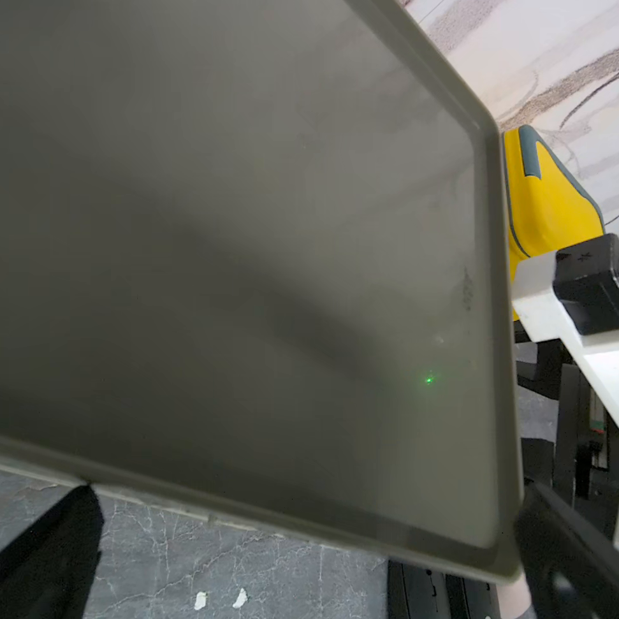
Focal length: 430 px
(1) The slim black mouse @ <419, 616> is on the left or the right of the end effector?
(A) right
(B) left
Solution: A
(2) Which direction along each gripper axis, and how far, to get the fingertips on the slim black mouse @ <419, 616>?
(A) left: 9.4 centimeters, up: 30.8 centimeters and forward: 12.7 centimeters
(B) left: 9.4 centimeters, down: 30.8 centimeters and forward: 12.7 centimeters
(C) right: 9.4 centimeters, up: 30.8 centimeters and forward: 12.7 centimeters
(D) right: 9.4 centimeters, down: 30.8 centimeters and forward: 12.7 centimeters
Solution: D
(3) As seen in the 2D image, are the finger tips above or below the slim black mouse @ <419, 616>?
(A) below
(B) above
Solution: B
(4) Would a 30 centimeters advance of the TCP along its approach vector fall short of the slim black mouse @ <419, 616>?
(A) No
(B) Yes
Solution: A
